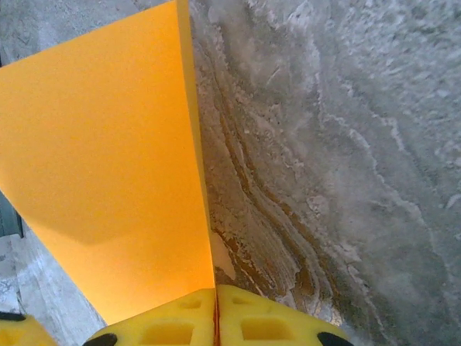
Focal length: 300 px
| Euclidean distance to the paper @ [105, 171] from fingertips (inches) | 2 |
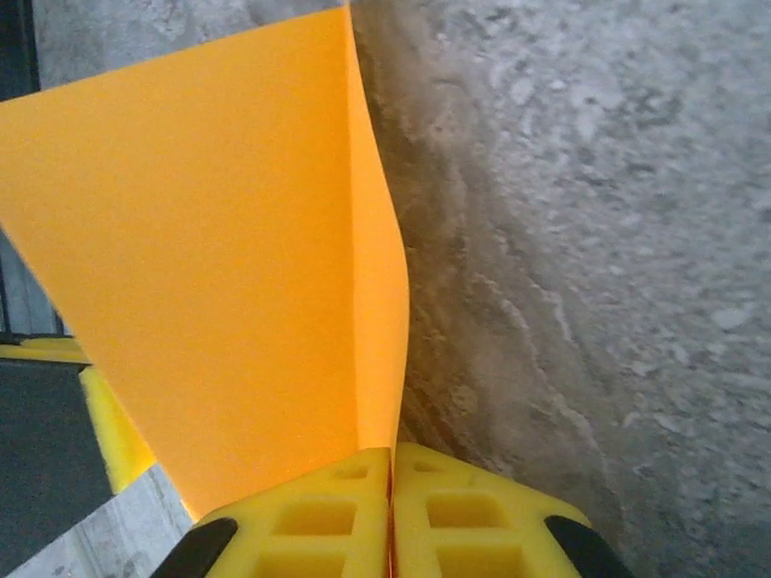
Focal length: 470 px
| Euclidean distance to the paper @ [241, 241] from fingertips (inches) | 2 |
